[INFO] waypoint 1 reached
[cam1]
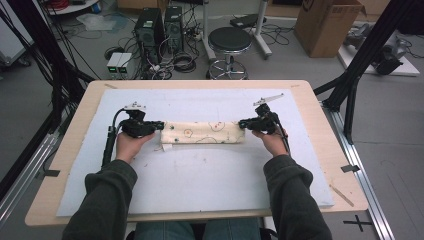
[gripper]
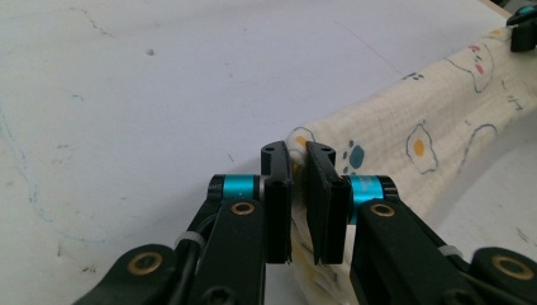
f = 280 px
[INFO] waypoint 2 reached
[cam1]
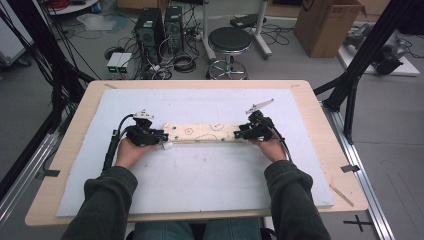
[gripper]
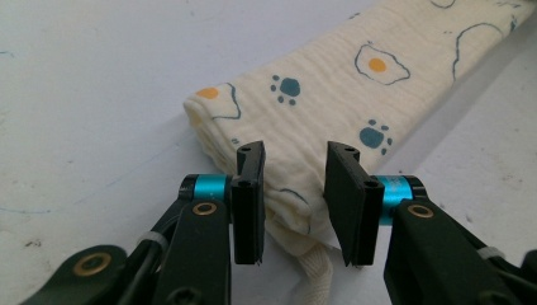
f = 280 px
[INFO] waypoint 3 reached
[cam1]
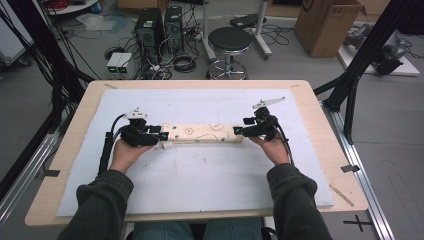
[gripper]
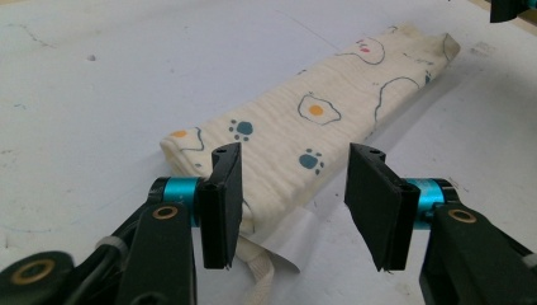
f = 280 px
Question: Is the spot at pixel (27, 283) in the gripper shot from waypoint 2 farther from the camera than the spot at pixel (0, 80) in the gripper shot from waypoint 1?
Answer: No

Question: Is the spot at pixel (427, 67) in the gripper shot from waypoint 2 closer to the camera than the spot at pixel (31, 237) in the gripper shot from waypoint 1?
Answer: No

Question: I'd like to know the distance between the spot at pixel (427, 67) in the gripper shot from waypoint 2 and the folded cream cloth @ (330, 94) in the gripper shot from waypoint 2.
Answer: 62 mm

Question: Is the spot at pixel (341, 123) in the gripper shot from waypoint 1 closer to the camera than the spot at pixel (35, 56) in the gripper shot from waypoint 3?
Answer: Yes

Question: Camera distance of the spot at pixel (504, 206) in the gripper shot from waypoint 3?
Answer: 200 mm

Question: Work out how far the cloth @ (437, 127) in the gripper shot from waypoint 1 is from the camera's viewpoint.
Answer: 193 mm

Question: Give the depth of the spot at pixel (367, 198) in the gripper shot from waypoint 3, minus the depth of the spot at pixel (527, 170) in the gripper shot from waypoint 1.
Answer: -142 mm

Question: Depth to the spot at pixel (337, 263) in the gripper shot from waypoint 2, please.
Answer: 116 mm

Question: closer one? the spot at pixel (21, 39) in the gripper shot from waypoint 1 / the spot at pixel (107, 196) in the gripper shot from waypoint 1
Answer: The spot at pixel (107, 196) in the gripper shot from waypoint 1

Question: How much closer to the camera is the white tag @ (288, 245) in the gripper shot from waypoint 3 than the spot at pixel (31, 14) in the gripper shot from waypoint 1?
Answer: 44 mm

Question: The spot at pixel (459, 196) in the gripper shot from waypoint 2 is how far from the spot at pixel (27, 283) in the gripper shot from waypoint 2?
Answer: 190 mm

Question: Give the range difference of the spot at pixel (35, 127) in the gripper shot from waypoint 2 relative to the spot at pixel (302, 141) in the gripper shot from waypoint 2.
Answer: 22 mm

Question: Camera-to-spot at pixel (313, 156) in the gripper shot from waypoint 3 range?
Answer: 160 mm

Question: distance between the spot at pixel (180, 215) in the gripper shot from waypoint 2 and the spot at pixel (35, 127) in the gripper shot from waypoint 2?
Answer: 103 mm

